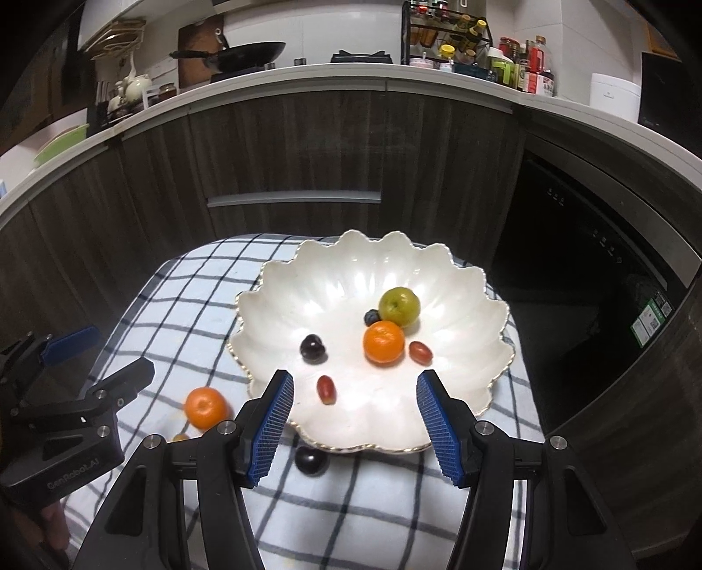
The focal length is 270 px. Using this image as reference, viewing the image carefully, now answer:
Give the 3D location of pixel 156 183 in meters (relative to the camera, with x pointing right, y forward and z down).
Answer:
(-0.721, 0.713, -0.432)

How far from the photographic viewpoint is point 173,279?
0.389 meters

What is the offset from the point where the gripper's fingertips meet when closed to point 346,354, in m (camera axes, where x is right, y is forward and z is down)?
(-0.010, 0.165, 0.021)

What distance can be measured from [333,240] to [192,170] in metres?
0.640

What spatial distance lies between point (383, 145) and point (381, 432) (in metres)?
0.700

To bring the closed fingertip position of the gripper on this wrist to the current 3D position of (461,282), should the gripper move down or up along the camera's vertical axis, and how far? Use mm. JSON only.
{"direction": "up", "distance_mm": 61}

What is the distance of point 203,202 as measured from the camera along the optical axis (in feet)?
2.574

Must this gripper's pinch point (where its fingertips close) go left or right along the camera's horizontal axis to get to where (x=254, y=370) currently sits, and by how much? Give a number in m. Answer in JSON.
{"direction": "left", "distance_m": 0.093}

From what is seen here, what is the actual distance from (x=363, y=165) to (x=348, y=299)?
51.6cm

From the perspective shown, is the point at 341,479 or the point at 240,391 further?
the point at 240,391

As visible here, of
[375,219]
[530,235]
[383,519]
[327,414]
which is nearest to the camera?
[383,519]

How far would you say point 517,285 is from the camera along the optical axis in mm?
677

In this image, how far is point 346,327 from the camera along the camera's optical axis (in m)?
0.322

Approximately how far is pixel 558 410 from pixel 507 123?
75.1 cm

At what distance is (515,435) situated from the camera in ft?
0.700

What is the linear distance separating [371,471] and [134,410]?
28.1cm

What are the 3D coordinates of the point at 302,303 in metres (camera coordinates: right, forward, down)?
(-0.067, 0.339, 0.001)

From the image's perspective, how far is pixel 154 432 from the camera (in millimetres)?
211

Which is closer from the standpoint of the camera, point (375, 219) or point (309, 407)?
point (309, 407)

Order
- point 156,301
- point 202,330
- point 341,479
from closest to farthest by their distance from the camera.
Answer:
point 341,479
point 202,330
point 156,301

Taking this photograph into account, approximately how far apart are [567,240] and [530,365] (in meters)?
0.333

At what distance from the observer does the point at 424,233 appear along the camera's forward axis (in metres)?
0.844

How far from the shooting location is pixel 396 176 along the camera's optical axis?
71.3 centimetres

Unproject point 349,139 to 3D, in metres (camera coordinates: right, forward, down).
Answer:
(-0.014, 0.645, -0.446)

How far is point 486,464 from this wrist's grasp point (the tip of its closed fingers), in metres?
0.082

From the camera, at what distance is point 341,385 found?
0.266 meters

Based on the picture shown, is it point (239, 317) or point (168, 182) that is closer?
point (239, 317)
